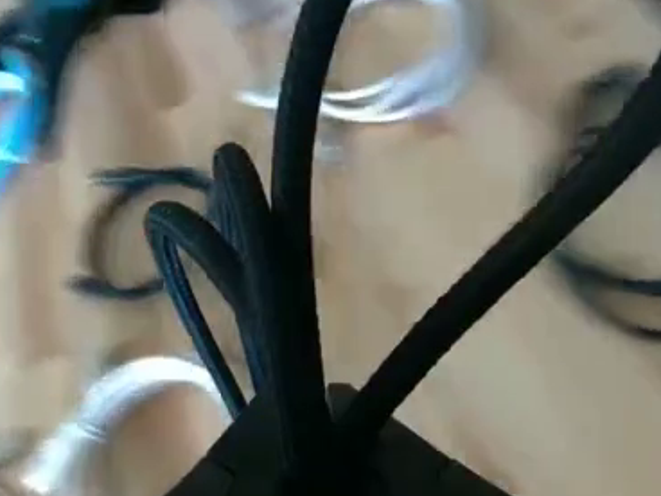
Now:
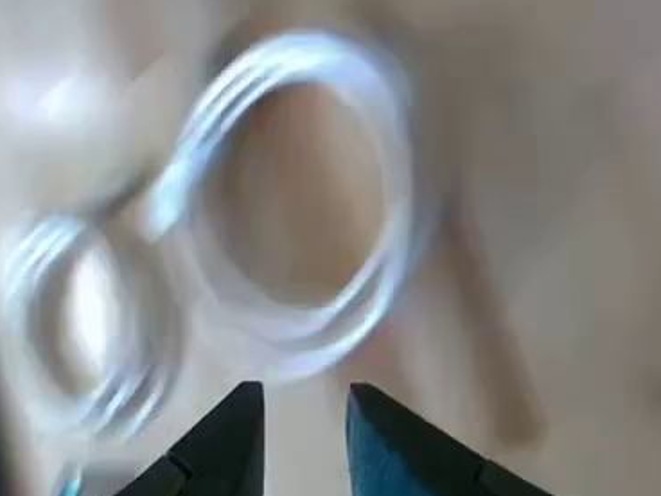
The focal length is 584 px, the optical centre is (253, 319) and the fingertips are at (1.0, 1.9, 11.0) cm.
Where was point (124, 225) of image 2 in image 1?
out of view
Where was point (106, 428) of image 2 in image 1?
out of view
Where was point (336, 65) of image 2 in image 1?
[199, 380]
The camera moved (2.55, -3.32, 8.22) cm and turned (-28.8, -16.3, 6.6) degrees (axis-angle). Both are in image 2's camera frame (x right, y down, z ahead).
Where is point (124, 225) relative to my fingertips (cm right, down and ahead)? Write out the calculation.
Same point in image 1: out of view, so can't triangulate
Estimated depth ≈ 34.9 cm
Right of the camera = (x − centre x) × depth ÷ focal length = (124 − 253) × 34.9 ÷ 584 = -7.7 cm
Down from the camera = (y − centre y) × depth ÷ focal length = (225 − 319) × 34.9 ÷ 584 = -5.6 cm
From the fingertips = (right, down, depth) − fingertips = (-7.7, -5.6, 34.9) − (1.0, 1.9, 11.0) = (-8.7, -7.5, 23.9) cm
Between the fingers? no
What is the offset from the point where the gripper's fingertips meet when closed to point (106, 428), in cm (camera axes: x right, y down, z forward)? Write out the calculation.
Same point in image 1: out of view, so can't triangulate
Estimated depth ≈ 35.0 cm
Right of the camera = (x − centre x) × depth ÷ focal length = (106 − 253) × 35.0 ÷ 584 = -8.8 cm
Down from the camera = (y − centre y) × depth ÷ focal length = (428 − 319) × 35.0 ÷ 584 = 6.5 cm
From the fingertips = (right, down, depth) − fingertips = (-8.8, 6.5, 35.0) − (1.0, 1.9, 11.0) = (-9.8, 4.6, 24.0) cm
Between the fingers? no
